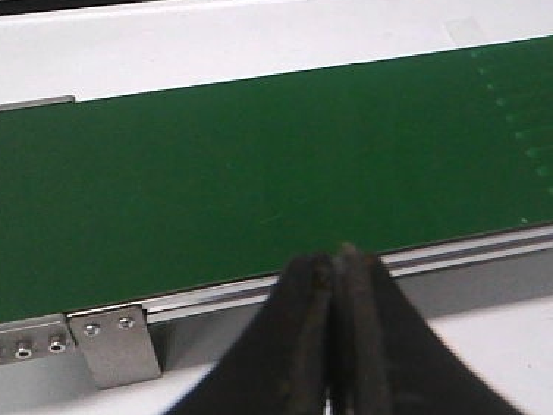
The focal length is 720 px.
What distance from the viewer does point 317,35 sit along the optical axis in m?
0.588

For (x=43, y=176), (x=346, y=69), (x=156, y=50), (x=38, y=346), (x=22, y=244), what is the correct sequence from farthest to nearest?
1. (x=156, y=50)
2. (x=346, y=69)
3. (x=43, y=176)
4. (x=22, y=244)
5. (x=38, y=346)

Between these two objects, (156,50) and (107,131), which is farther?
(156,50)

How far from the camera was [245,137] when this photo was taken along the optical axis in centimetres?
42.0

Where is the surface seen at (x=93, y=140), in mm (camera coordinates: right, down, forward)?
(-106, -39, 424)

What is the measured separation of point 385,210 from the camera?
1.244 ft

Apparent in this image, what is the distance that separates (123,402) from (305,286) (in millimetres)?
316

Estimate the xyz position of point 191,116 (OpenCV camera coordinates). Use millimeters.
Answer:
(-51, -55, 433)

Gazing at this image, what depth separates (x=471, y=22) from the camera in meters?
0.588

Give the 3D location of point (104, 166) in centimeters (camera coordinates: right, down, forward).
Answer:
(-9.5, -2.3, 41.0)

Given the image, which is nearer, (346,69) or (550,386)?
(550,386)

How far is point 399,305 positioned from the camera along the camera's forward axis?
0.098 metres

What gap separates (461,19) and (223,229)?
33.0 cm

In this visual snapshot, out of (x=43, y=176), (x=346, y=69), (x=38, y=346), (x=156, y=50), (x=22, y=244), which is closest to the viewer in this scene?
(x=38, y=346)

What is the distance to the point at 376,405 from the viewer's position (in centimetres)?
7.8

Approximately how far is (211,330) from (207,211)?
0.076 m

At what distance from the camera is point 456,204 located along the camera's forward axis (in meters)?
0.378

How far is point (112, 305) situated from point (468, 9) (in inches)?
16.07

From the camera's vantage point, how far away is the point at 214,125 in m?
0.428

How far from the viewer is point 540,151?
0.399 metres

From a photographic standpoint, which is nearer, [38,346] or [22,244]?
[38,346]

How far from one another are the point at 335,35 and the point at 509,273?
257mm

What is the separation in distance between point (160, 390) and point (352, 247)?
129mm
